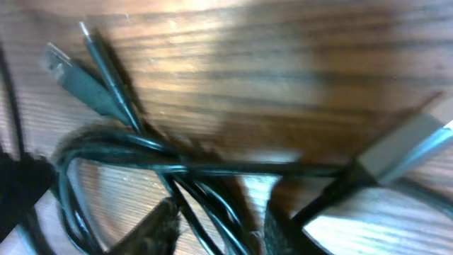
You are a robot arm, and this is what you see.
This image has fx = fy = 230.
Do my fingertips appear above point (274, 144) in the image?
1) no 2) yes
1) no

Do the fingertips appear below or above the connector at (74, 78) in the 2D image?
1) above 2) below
2) below

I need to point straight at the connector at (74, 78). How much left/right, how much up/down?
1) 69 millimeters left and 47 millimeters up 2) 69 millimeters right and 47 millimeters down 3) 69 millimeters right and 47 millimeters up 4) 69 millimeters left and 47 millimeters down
1) 69 millimeters left and 47 millimeters up

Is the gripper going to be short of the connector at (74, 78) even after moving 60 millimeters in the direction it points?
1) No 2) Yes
1) No

